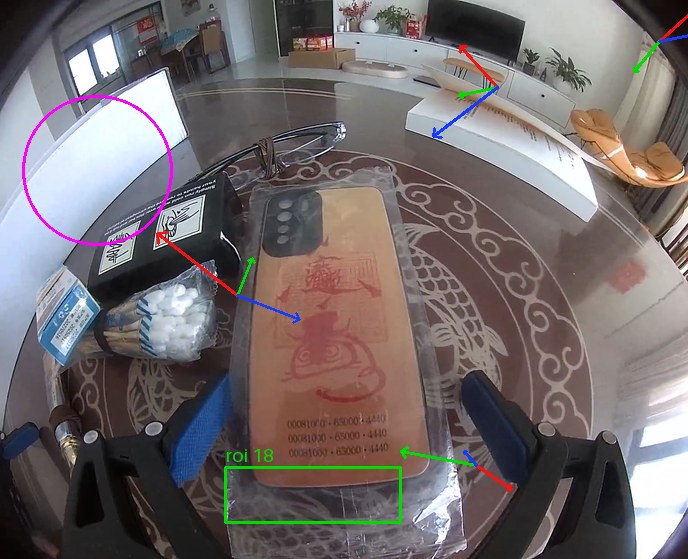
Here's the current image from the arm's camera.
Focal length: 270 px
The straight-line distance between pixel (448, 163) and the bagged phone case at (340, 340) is 180 mm.
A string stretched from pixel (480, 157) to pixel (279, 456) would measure 271 mm.
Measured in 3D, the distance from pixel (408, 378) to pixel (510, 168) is 216 mm.
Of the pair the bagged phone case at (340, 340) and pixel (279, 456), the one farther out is the bagged phone case at (340, 340).
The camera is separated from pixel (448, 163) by 195 mm.
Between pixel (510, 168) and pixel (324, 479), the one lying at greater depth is pixel (510, 168).
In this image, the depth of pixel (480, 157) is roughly 202 mm.
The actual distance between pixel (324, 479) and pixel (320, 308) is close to 73 mm.
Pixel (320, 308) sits 118 mm from the camera.
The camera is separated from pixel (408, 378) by 103 mm.
